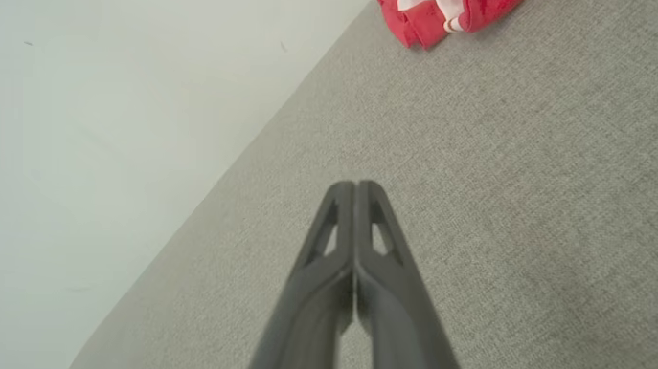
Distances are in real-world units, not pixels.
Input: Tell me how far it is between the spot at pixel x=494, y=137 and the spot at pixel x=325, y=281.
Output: 14.2 cm.
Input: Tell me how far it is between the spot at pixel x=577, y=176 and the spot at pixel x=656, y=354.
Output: 6.1 cm.
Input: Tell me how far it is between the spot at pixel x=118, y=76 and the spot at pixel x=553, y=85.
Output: 53.8 cm.
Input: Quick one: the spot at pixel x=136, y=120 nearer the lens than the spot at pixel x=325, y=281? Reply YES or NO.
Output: NO.
